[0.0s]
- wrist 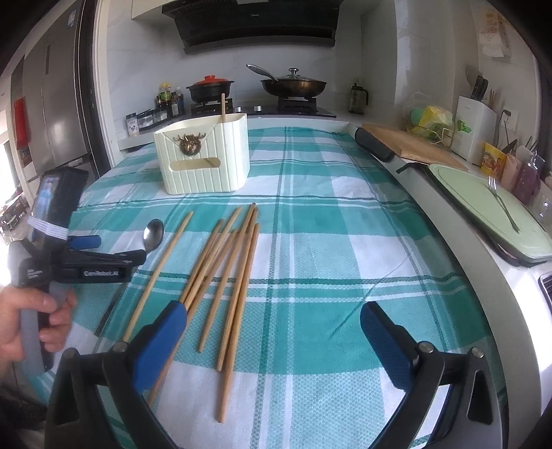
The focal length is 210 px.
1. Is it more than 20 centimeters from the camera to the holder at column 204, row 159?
Yes.
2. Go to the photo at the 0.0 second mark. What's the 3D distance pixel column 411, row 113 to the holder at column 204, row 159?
82.7 centimeters.
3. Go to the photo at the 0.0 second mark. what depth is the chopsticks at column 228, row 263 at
23.9 centimeters.
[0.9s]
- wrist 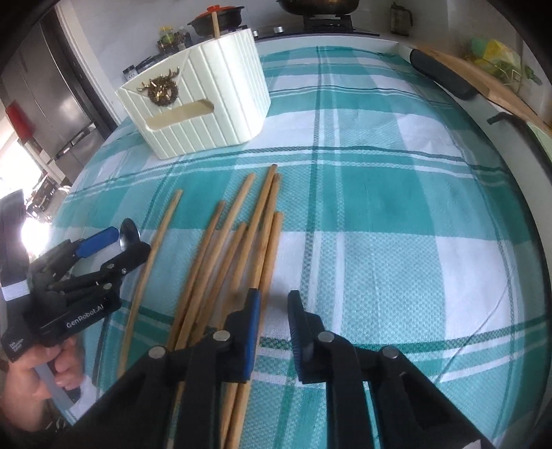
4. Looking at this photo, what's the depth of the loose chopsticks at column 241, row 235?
16.0 centimeters.
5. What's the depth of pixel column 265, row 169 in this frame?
19.4 centimeters.
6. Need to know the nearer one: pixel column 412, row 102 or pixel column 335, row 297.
Pixel column 335, row 297.
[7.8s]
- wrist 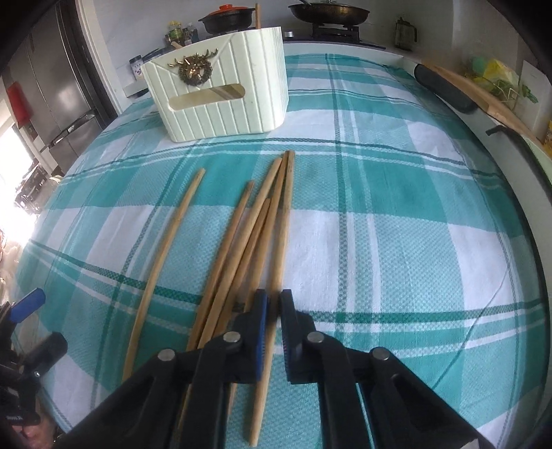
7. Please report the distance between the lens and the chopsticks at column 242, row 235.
15.2 centimeters.
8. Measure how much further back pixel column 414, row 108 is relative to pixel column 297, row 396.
15.2 centimeters.
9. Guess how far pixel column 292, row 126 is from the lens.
22.8 centimeters.
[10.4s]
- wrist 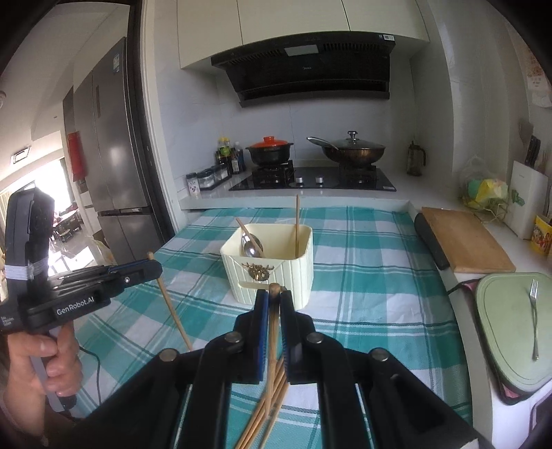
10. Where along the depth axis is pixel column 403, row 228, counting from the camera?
60.6 centimeters.
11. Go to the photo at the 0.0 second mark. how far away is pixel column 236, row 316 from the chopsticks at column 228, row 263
7.4 centimeters.
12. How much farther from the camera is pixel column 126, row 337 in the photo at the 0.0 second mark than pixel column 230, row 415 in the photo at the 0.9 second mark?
6.1 centimeters.
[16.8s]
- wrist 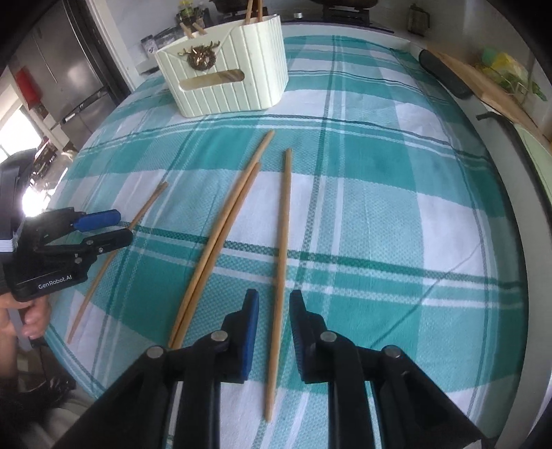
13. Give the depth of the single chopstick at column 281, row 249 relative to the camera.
16.2 centimeters.
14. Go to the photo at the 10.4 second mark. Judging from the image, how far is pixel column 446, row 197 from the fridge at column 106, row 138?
179.3 centimeters.
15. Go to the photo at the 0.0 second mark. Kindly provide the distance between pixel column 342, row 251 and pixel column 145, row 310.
23.7 centimeters.
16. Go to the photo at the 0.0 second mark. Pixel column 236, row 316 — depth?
18.2 centimeters.
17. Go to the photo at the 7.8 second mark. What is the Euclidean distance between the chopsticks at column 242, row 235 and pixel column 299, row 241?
4.1 centimeters.
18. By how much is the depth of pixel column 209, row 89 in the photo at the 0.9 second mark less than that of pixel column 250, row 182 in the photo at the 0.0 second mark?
22.9 centimeters.
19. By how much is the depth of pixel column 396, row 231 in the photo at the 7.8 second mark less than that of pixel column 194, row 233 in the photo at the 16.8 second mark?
3.9 centimeters.
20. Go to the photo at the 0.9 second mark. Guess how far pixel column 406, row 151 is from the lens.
17.0 centimeters.
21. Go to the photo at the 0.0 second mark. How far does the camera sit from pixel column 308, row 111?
84.4 centimeters.
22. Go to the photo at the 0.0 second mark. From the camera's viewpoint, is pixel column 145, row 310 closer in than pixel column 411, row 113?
Yes.
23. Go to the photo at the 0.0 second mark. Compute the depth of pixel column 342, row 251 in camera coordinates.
24.9 centimeters.
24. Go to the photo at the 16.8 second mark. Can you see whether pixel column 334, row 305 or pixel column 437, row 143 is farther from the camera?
Pixel column 437, row 143.
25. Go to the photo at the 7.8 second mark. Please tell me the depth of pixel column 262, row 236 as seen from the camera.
15.2 centimeters.
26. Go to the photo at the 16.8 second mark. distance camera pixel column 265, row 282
15.3 centimeters.
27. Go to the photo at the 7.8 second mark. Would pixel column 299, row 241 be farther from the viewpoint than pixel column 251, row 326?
Yes.
